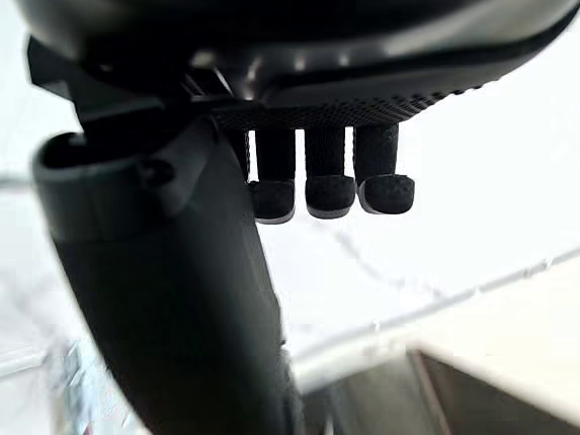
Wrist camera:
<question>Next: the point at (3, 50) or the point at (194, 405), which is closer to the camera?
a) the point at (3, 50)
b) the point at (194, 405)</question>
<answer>b</answer>
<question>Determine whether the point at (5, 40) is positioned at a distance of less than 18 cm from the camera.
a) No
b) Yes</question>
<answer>a</answer>
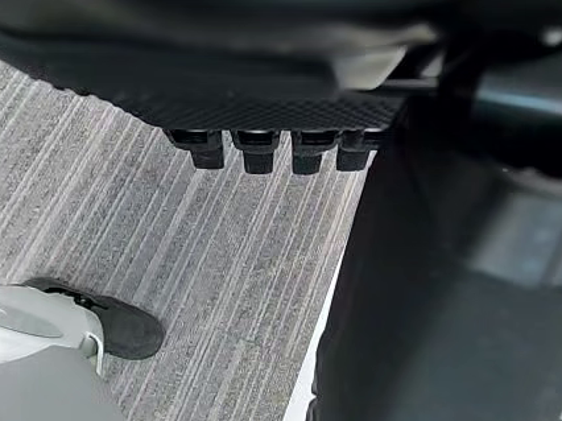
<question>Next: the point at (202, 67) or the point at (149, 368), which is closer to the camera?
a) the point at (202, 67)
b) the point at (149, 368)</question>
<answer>a</answer>
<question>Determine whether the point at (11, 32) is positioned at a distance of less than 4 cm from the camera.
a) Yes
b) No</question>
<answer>b</answer>
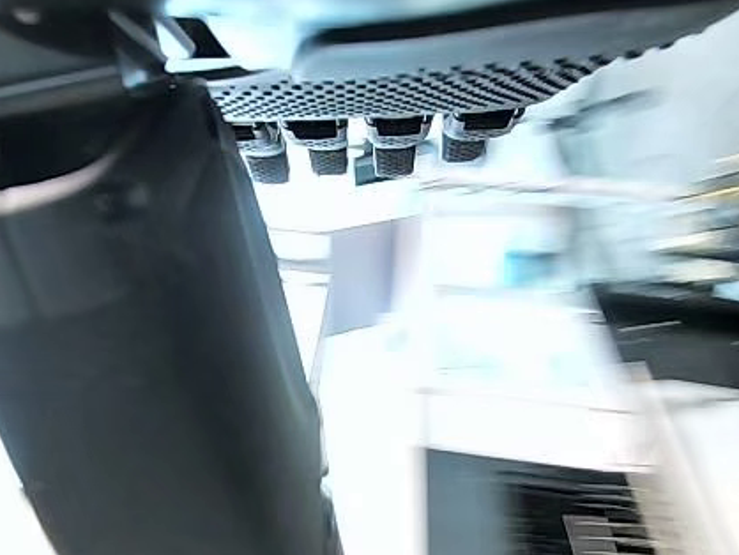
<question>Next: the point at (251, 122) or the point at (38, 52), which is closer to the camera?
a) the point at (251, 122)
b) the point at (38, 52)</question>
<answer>b</answer>
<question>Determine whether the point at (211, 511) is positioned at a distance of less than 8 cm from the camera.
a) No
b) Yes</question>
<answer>b</answer>
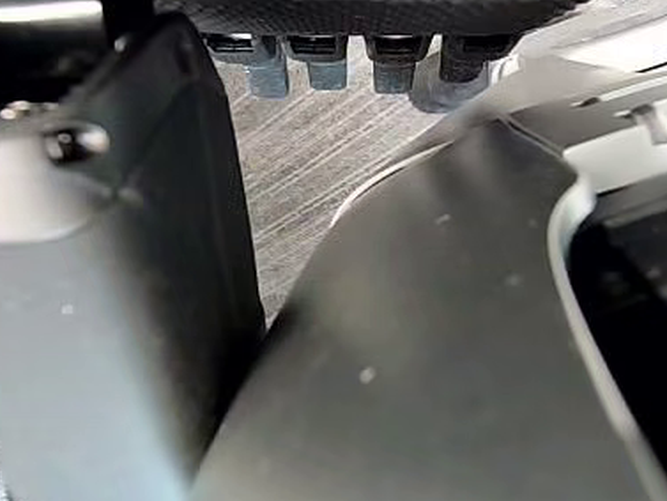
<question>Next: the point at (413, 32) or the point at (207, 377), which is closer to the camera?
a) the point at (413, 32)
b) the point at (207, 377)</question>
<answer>b</answer>
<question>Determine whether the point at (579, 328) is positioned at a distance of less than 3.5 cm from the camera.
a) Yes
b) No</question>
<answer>b</answer>
